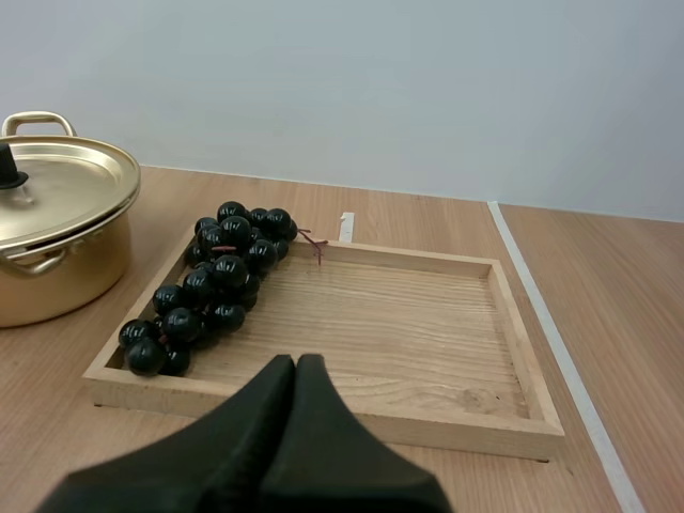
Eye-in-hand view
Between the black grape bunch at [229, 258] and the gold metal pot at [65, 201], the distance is 0.125 metres.
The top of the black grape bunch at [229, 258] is 0.071 metres above the table.
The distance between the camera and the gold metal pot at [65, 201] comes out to 0.276 metres.
